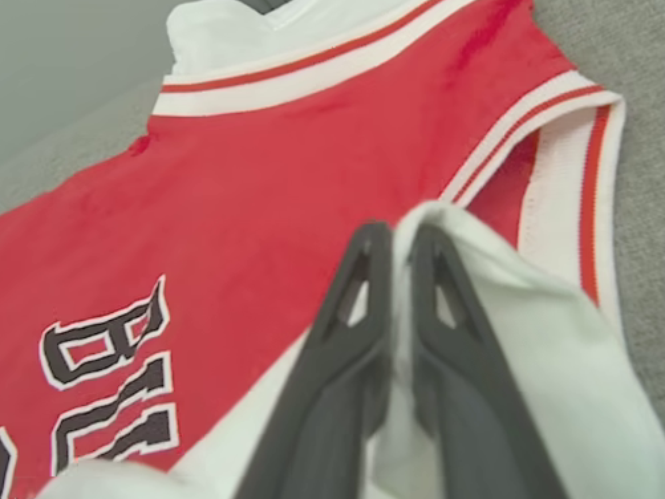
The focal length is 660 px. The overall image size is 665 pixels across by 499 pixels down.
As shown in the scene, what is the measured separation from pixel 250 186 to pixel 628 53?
0.13m

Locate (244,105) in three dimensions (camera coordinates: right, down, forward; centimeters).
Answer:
(-3.3, -5.5, 24.7)

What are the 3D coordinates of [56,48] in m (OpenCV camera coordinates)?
(-0.272, -0.199, 0.647)

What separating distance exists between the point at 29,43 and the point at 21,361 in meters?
0.49

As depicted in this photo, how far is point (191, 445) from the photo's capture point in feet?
0.58

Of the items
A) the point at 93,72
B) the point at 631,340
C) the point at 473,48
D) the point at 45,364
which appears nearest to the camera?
the point at 631,340

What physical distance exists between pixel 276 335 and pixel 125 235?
0.316ft

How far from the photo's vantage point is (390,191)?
0.19m

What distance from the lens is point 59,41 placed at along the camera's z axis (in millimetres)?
642

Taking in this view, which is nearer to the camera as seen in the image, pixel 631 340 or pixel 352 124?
pixel 631 340

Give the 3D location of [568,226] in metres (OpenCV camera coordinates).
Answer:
(0.057, -0.006, 0.155)

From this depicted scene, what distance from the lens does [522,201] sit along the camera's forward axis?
0.17m

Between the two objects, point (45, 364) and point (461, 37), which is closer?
point (461, 37)

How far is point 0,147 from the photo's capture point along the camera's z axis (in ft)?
2.44

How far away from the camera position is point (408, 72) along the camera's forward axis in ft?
0.68

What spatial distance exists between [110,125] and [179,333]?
17.0cm

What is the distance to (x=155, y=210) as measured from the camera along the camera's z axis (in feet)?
0.81

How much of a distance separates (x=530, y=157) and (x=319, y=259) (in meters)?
0.07

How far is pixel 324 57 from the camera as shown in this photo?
0.23m

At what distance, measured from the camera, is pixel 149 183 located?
10.18 inches

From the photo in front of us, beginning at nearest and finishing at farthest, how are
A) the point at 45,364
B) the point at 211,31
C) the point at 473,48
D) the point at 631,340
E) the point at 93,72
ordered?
1. the point at 631,340
2. the point at 473,48
3. the point at 45,364
4. the point at 211,31
5. the point at 93,72

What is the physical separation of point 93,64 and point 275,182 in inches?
20.71
